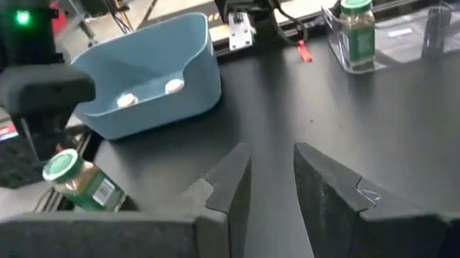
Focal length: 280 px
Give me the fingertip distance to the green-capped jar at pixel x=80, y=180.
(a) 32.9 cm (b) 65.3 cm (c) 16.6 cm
a
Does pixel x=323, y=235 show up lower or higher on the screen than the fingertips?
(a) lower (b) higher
a
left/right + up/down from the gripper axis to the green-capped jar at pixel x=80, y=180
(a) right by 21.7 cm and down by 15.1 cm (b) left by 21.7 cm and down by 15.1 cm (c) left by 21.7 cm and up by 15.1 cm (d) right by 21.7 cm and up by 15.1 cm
b
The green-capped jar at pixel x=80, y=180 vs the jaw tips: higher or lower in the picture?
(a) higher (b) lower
b
